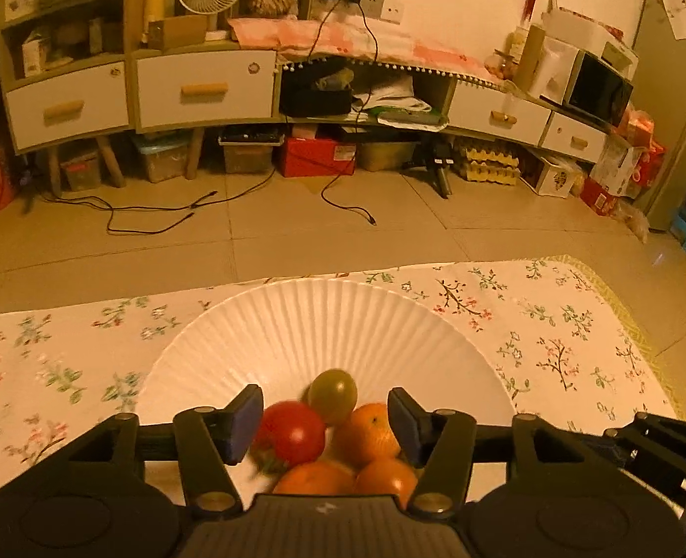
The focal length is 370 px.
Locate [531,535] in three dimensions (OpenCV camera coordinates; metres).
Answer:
(0.032, 0.041, 0.044)

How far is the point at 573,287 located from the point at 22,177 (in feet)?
4.398

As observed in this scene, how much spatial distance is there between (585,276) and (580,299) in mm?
69

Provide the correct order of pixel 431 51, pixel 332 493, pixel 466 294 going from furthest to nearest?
pixel 431 51 > pixel 466 294 > pixel 332 493

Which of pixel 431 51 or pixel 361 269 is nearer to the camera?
pixel 361 269

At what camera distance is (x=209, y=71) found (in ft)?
2.607

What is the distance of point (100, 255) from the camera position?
74.8 centimetres

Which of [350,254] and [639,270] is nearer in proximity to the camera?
[350,254]

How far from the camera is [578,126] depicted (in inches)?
48.38

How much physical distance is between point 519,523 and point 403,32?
1.332 metres

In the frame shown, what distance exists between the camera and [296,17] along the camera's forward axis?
3.156 feet

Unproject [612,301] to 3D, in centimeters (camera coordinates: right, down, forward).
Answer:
(34.3, 2.0, 37.6)

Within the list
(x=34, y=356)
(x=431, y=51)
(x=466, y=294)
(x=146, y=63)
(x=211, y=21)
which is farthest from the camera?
(x=431, y=51)

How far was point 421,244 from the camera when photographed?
3.178ft

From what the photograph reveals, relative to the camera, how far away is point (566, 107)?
1162mm

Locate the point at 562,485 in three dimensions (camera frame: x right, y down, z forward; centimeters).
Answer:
(4.5, 4.0, 5.5)

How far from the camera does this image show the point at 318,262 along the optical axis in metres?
0.847

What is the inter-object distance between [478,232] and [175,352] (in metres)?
1.040

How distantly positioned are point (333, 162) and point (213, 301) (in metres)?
0.931

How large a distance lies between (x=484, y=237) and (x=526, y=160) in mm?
613

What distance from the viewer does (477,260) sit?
38.29 inches

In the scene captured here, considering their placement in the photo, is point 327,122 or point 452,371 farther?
point 327,122

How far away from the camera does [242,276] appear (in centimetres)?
77.7
